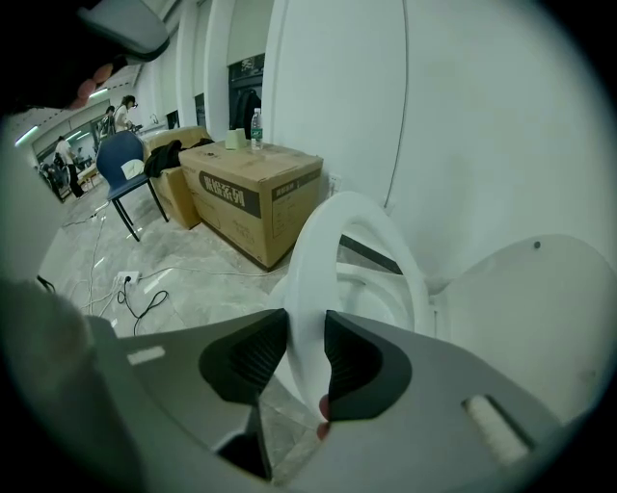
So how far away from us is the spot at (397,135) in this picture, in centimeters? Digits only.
52.1
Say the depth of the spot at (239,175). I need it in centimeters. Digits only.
44.7
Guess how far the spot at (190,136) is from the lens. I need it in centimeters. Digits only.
88.9
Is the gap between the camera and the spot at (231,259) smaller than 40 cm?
No.
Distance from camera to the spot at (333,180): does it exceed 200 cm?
No.
